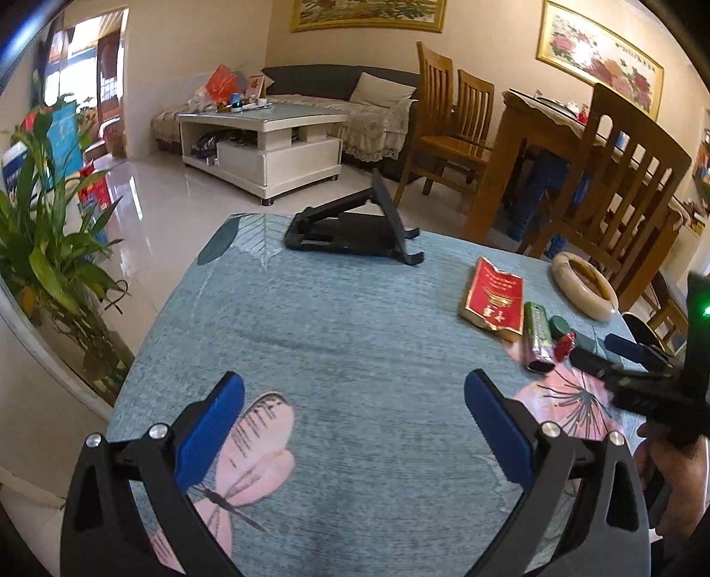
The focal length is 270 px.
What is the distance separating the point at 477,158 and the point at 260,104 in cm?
130.7

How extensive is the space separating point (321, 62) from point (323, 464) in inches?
132.73

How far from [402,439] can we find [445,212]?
1536 mm

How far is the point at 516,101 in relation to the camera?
62.1 centimetres

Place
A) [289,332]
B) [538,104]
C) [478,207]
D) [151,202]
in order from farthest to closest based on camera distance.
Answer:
[151,202], [478,207], [538,104], [289,332]

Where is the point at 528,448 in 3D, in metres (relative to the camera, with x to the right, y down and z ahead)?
(0.049, 0.043, 0.057)

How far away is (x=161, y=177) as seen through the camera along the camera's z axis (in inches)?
62.26

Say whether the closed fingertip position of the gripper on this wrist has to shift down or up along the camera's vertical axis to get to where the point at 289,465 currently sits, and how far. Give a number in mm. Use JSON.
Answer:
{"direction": "down", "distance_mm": 71}

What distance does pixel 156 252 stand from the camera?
97.9 cm

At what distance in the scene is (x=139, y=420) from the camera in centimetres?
13.6

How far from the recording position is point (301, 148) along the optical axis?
1.29 m

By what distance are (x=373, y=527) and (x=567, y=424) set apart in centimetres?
19.2

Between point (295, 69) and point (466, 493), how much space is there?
3479 millimetres

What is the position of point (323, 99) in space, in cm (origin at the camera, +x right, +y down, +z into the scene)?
(-30.2, -184.1, 207.6)

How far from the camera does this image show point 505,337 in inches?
9.29

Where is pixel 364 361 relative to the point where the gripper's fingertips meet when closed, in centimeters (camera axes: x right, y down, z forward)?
(0.7, 1.6, 7.3)

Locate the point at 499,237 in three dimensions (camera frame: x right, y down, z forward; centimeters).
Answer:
(84.5, -33.7, 142.1)

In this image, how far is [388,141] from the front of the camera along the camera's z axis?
5.162 feet

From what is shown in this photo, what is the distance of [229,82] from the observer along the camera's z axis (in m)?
1.34

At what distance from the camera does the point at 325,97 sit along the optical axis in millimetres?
2156

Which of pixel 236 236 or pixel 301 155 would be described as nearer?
pixel 236 236

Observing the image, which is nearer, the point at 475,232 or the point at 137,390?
the point at 137,390

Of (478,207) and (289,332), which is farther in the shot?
(478,207)

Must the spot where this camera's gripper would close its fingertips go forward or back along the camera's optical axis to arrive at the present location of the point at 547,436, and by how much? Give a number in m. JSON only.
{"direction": "back", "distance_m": 0.074}

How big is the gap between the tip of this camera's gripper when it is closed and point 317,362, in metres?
0.07

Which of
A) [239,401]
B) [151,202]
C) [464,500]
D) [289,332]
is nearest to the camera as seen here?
[239,401]

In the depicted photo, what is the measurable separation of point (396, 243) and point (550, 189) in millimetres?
1123
